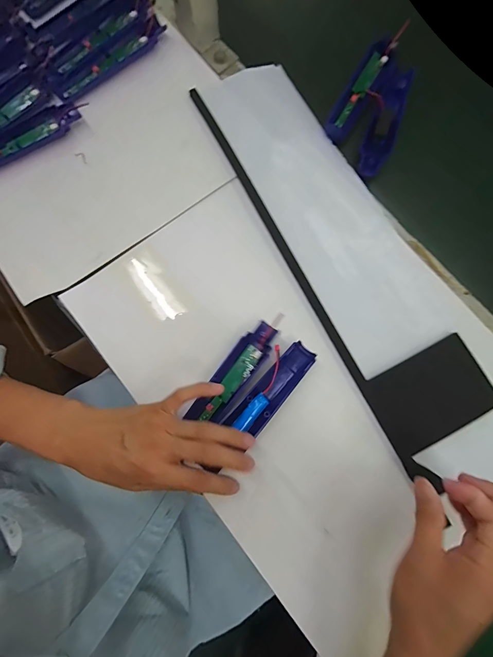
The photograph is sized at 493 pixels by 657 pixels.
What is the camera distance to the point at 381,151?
0.42 meters

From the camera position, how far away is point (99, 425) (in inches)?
11.76

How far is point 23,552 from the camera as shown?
24.7 cm

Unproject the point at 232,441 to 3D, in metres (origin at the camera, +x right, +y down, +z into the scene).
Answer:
(-0.013, 0.107, 0.303)

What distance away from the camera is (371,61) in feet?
1.47

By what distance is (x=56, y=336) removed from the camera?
67.1cm

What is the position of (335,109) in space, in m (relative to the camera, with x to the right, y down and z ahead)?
(0.120, -0.294, 0.433)

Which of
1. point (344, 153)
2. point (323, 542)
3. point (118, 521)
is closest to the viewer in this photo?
point (323, 542)

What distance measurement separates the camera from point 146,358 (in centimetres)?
37.2

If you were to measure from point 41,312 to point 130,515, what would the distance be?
452 millimetres

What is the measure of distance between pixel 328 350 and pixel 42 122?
0.46 meters

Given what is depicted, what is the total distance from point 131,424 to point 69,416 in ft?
0.18

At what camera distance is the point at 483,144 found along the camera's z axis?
45.0 cm

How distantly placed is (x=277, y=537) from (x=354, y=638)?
108mm

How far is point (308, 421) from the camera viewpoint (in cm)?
35.2

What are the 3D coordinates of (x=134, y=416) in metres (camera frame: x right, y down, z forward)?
(-0.107, 0.084, 0.308)

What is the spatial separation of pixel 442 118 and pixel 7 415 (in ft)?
2.13

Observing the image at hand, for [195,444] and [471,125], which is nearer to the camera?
[195,444]

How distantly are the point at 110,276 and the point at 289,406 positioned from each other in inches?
10.24

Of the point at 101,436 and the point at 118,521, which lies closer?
the point at 101,436

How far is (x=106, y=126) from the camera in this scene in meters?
0.41

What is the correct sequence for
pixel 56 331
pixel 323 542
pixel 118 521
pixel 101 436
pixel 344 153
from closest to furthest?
1. pixel 101 436
2. pixel 323 542
3. pixel 118 521
4. pixel 344 153
5. pixel 56 331
